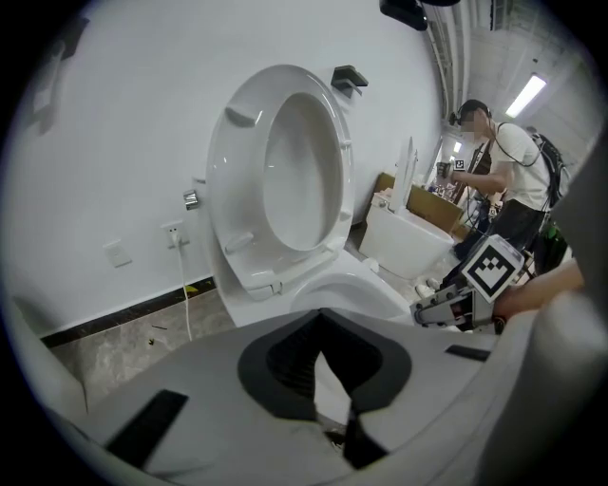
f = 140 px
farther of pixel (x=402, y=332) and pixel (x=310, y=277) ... Pixel (x=310, y=277)
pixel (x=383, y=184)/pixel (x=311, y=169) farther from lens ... Pixel (x=383, y=184)
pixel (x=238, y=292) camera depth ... 0.267 m
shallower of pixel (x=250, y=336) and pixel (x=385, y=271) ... Pixel (x=250, y=336)
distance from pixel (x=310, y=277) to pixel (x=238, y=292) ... 0.170 m
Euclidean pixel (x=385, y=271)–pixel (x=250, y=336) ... 1.136 m
